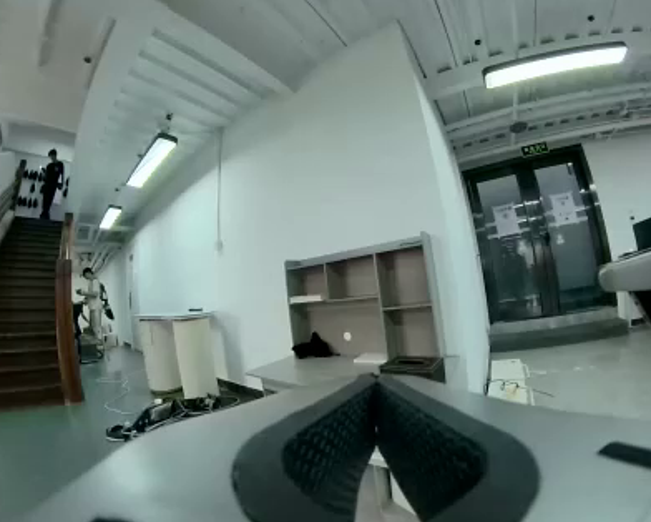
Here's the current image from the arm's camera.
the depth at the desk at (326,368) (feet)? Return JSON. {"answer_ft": 4.2}
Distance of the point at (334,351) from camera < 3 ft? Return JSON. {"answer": false}
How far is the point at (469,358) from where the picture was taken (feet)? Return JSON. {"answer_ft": 3.7}
